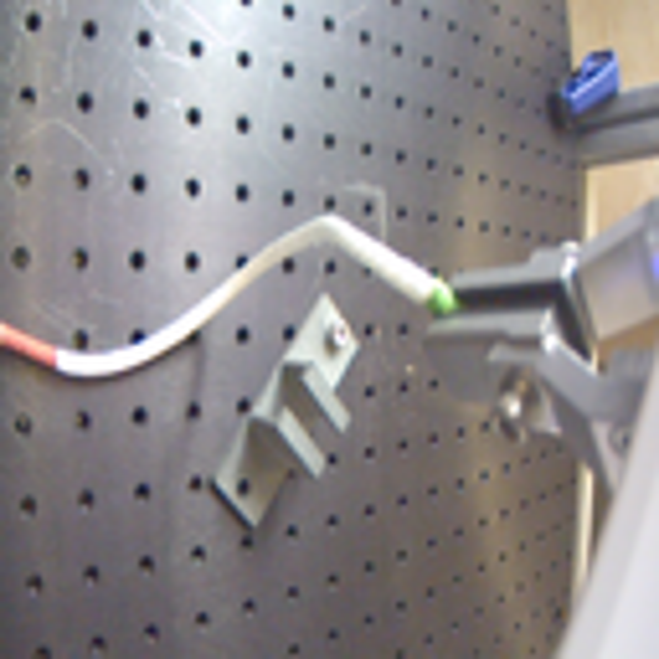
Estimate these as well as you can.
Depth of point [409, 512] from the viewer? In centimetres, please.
31.2 cm
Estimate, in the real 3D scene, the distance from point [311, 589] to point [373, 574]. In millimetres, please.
42 mm
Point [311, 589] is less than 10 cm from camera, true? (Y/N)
N
